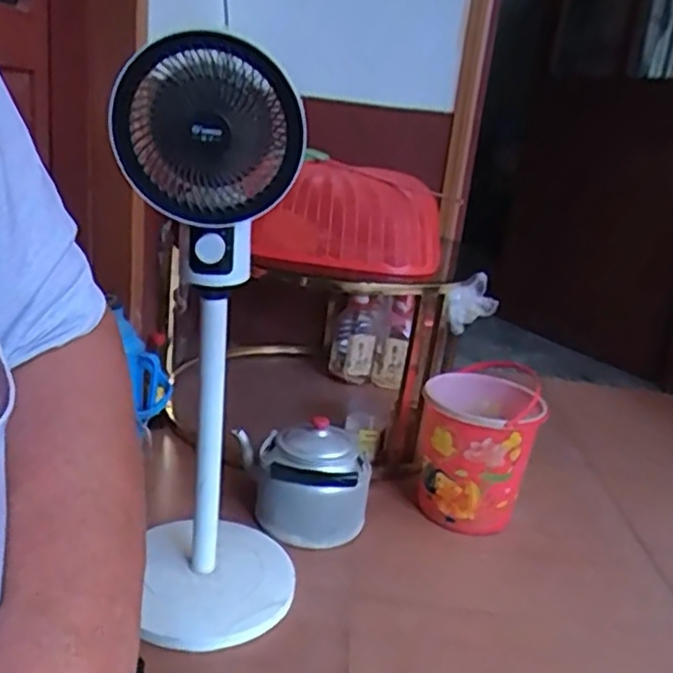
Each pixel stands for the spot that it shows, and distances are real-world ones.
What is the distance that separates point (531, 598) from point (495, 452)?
0.286 metres

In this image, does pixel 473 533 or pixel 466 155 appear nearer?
pixel 473 533

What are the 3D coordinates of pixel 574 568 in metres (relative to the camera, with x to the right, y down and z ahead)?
(0.459, 0.448, 1.356)

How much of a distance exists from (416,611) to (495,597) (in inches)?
9.04

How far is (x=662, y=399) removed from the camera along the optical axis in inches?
84.09

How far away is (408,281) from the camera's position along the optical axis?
143.8 centimetres

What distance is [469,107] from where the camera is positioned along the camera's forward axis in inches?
69.28

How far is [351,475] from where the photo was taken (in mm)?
1259

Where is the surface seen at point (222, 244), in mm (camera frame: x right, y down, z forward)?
(-148, -119, 906)

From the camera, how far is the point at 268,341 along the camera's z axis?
2.109 m

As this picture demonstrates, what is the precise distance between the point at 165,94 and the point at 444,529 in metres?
0.994

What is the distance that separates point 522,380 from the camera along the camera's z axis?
4.891ft

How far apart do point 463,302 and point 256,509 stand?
0.574 m

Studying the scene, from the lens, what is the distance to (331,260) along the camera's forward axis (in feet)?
4.602

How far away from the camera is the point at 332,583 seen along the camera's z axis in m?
1.182

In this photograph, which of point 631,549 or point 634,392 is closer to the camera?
point 631,549

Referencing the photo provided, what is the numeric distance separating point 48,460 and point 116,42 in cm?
112.1

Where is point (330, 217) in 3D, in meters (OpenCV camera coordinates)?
(-0.012, -0.238, 1.408)

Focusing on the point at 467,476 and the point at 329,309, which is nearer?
the point at 467,476

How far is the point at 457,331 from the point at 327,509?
18.35 inches

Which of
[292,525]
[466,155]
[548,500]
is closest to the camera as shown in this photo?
[292,525]

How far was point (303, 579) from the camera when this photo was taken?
3.868 ft

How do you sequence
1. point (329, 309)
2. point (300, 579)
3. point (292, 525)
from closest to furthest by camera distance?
point (300, 579) < point (292, 525) < point (329, 309)
